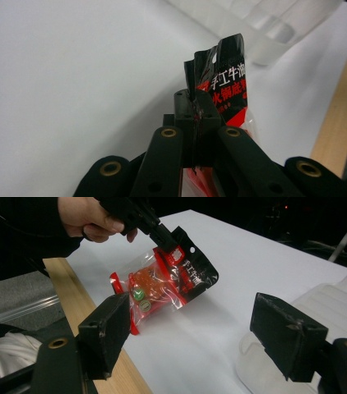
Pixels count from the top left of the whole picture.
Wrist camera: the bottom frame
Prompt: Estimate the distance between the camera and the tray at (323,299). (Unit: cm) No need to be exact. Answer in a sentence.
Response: The camera is separated from the tray at (323,299) by 24 cm.

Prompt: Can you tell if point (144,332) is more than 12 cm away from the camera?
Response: Yes

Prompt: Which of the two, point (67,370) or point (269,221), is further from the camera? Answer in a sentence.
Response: From the camera's viewpoint, the farther of point (67,370) and point (269,221) is point (269,221).

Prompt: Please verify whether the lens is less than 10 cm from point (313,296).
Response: No

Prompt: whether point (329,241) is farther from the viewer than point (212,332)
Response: Yes

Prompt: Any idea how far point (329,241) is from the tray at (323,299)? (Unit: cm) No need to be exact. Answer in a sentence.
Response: The distance separating point (329,241) and the tray at (323,299) is roughly 211 cm.

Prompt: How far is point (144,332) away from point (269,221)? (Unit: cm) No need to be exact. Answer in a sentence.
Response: The straight-line distance between point (144,332) and point (269,221) is 184 cm.

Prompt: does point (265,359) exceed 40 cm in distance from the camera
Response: No

